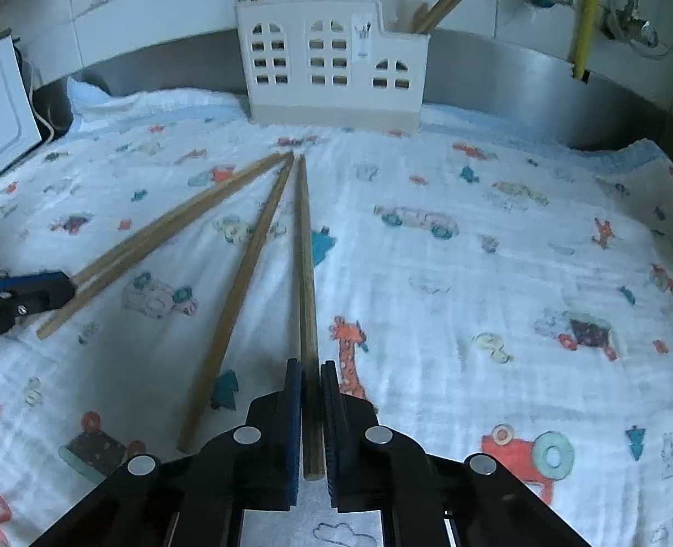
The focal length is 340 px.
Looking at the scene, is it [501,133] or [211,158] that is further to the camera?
[501,133]

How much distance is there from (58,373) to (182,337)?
0.077 meters

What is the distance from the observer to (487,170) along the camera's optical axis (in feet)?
0.896

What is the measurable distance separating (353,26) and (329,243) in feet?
0.727

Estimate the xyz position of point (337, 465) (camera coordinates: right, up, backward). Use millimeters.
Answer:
(1, -45, -72)

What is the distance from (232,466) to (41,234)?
289 mm

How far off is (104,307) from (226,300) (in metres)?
0.076

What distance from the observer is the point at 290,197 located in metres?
0.231

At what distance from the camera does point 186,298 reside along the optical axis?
166mm

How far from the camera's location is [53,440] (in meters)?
0.101

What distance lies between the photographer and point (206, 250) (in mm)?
193

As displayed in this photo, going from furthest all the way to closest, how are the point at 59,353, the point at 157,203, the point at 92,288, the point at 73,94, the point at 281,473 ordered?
the point at 73,94
the point at 157,203
the point at 92,288
the point at 59,353
the point at 281,473

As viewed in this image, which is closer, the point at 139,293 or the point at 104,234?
the point at 139,293

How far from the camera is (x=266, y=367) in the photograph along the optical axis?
0.139m

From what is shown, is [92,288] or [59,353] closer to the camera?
[59,353]

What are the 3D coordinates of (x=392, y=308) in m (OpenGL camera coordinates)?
(0.027, -0.017, -0.164)

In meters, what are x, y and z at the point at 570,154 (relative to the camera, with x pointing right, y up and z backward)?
(0.291, 0.147, -0.328)

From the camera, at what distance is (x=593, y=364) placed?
0.136 metres

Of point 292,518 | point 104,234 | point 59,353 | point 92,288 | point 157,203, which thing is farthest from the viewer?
point 157,203

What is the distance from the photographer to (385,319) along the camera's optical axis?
159 millimetres

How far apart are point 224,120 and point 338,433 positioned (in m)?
0.387

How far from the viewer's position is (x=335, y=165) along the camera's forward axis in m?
0.268

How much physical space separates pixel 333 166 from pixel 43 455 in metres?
0.275
